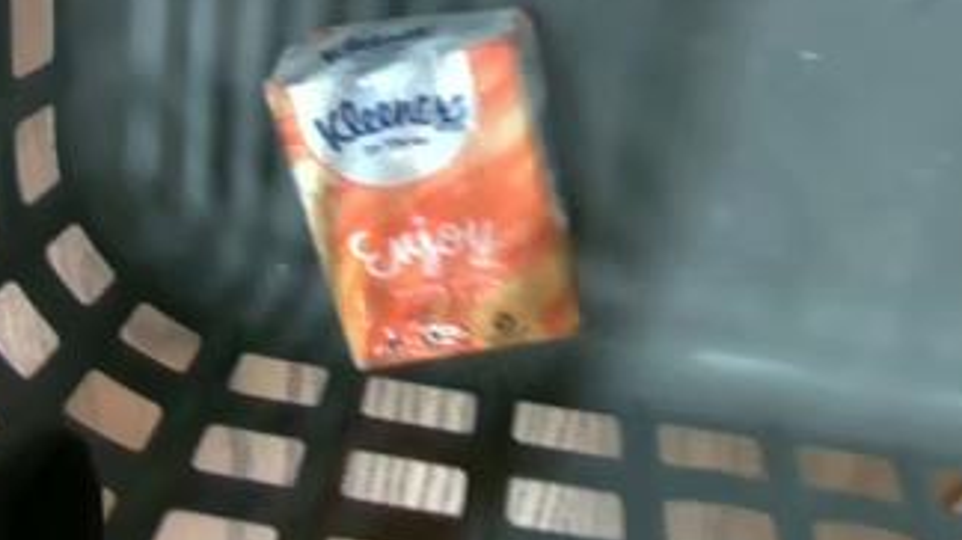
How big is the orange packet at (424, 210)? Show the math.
Physical size ~ 7.6 cm
Edge pixels: (394, 21), (448, 355)
Apparent size = sqrt((448 - 394)**2 + (355 - 21)**2) = 338 px
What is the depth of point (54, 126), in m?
0.204
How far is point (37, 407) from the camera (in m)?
0.188
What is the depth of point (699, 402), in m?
0.248
